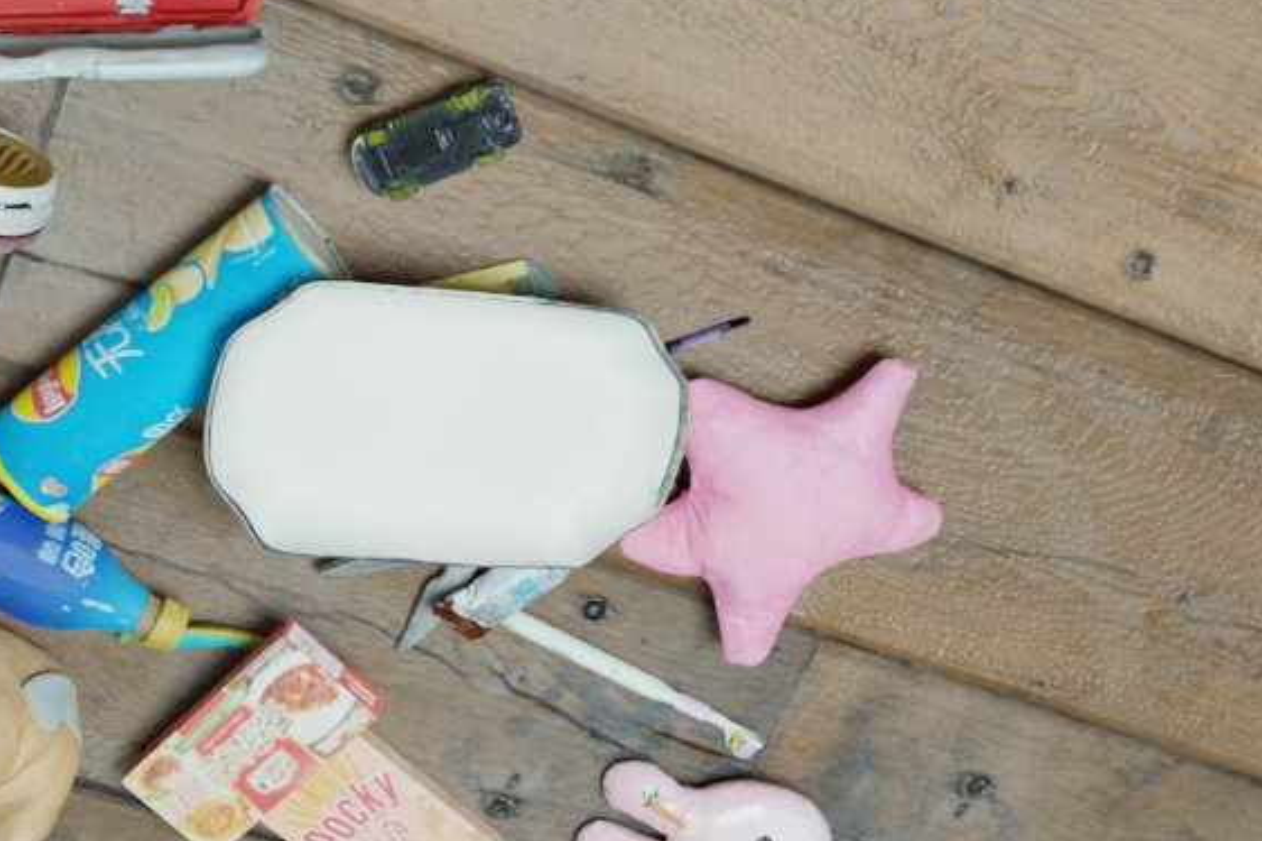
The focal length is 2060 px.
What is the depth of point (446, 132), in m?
1.077
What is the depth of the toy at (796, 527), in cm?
118.1
